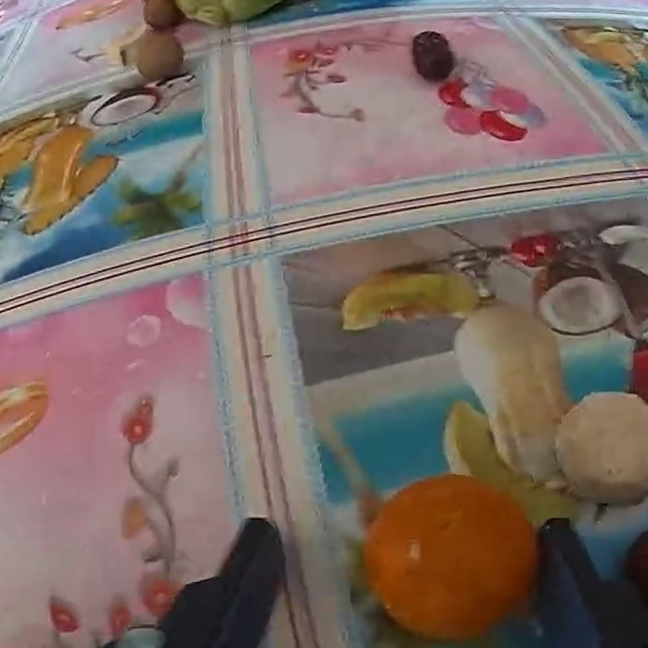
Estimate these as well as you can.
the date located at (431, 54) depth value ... 206 mm
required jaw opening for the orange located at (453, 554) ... 32 mm
